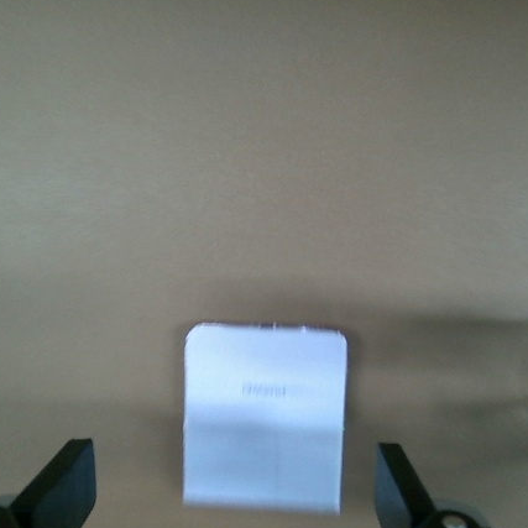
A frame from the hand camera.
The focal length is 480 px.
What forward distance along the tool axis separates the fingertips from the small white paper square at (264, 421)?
2.1in
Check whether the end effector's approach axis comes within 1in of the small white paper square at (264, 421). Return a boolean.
True
